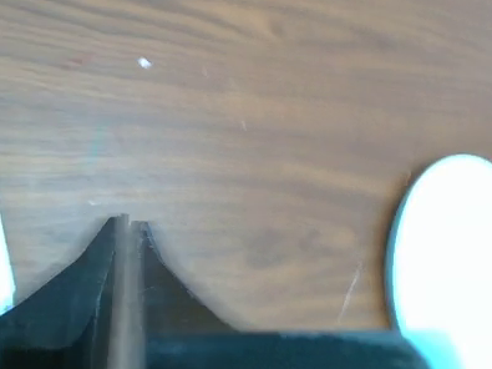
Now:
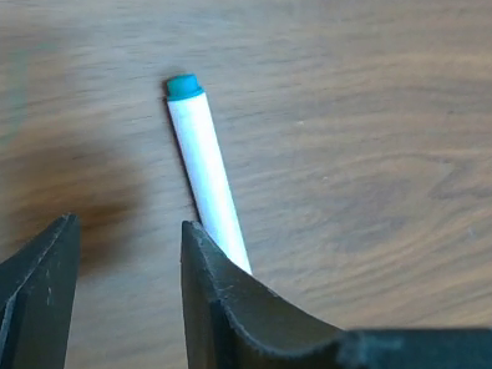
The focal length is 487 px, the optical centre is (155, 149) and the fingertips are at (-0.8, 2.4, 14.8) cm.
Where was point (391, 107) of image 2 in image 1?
[277, 190]
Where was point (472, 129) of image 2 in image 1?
[319, 211]
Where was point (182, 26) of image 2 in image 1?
[179, 127]
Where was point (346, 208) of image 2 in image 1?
[253, 242]
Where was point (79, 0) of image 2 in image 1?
[132, 105]
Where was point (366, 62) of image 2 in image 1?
[265, 163]
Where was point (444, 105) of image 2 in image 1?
[304, 195]
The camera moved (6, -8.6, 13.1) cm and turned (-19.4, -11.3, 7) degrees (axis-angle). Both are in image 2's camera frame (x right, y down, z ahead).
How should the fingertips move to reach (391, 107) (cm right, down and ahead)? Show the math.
Match in image 1: (277, 190)
Lens distortion: small
Without the rotation = (277, 190) rotated by (19.4, 11.3, -7) degrees = (387, -5)
Parallax in y = -5 - 107 = -112 px
Pixels from centre = -5 - 149 = -154 px
Depth = (focal length * move down - pixels from centre * move ahead) / parallax = (487 * (-8.6) - (-154) * 13.1) / (-112) = (-4188.2 - (-2017.4)) / (-112) = -2170.8 / (-112) = 19.4 cm
Right of the camera = (x - centre x) * depth / focal length = (391 - 155) * 19.4 / 487 = 9.4 cm
Down from the camera = (y - centre y) * depth / focal length = (107 - 149) * 19.4 / 487 = -1.7 cm
Offset = (right, down, depth) - fingertips = (9.4, -1.7, 19.4) - (-0.8, 2.4, 14.8) = (10.2, -4.1, 4.6) cm
Would the fingertips close on that exact spot? no
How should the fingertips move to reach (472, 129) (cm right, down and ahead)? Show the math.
Match in image 1: (319, 211)
Lens distortion: small
Without the rotation = (319, 211) rotated by (19.4, 11.3, -7) degrees = (438, 12)
Parallax in y = 12 - 129 = -117 px
Pixels from centre = 12 - 149 = -137 px
Depth = (focal length * move down - pixels from centre * move ahead) / parallax = (487 * (-8.6) - (-137) * 13.1) / (-117) = (-4188.2 - (-1794.7)) / (-117) = -2393.5 / (-117) = 20.5 cm
Right of the camera ~ 13.5 cm
Down from the camera ~ -0.9 cm
Offset = (right, down, depth) - fingertips = (13.5, -0.9, 20.5) - (-0.8, 2.4, 14.8) = (14.3, -3.3, 5.7) cm
Would the fingertips close on that exact spot? no
